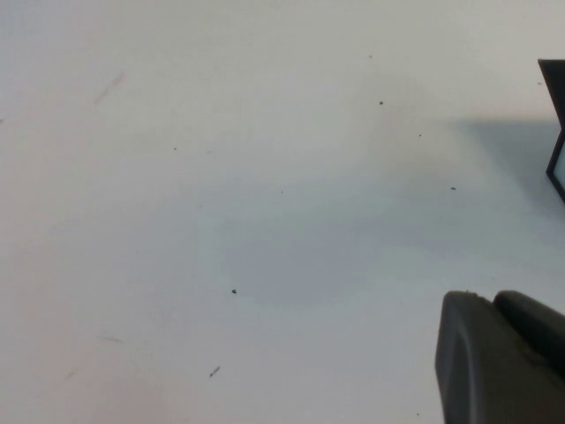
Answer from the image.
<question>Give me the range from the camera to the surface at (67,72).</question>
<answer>Approx. 51 cm</answer>
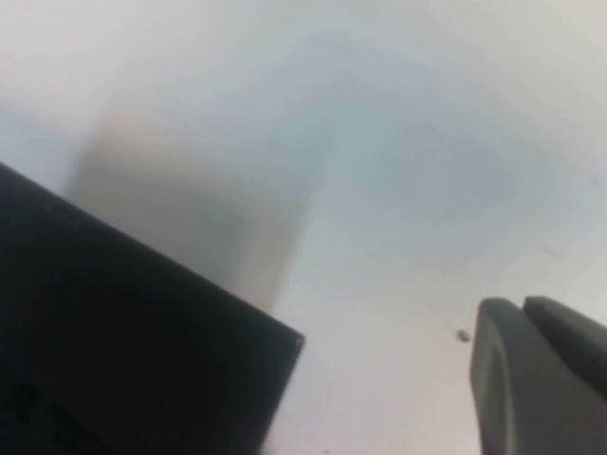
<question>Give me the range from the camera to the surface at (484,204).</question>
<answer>Approx. 19 cm</answer>
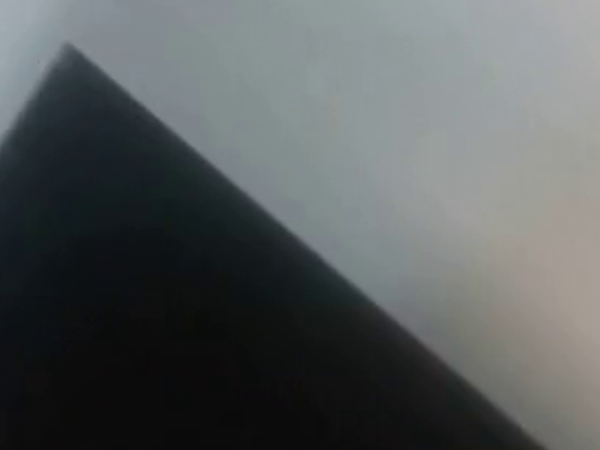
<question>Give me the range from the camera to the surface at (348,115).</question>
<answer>Approx. 25 cm</answer>
